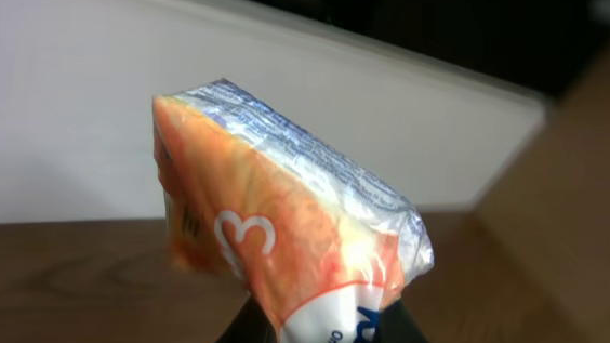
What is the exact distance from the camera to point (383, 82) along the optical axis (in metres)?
0.601

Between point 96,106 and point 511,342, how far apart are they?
868mm

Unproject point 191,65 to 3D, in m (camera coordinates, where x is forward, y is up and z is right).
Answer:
(0.460, 0.138, -0.147)

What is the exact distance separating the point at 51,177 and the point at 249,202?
546mm

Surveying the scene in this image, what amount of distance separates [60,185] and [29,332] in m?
0.189

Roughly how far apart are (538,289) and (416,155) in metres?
0.527

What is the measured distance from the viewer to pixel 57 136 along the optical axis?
46.1 centimetres

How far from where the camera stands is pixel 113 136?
1.603 ft

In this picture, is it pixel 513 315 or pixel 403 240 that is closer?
pixel 403 240

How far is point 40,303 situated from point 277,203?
537 mm

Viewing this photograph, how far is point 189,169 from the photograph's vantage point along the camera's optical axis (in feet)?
0.240

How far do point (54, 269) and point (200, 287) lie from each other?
7.73 inches

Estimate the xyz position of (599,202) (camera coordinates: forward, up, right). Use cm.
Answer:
(80.3, -7.5, 70.6)

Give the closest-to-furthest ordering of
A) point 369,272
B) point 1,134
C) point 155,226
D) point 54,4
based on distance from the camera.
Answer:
point 369,272 → point 54,4 → point 1,134 → point 155,226

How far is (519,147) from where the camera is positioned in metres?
0.946

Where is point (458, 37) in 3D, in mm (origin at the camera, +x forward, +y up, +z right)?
(639, 252, 288)

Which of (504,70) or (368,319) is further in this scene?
(504,70)

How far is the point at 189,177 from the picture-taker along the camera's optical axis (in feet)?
0.240

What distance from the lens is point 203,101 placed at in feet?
0.265

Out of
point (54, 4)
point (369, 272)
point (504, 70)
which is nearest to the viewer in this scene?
point (369, 272)

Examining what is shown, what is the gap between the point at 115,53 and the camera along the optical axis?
419 millimetres

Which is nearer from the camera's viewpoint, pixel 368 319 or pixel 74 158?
pixel 368 319

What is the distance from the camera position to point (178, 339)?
0.488 metres
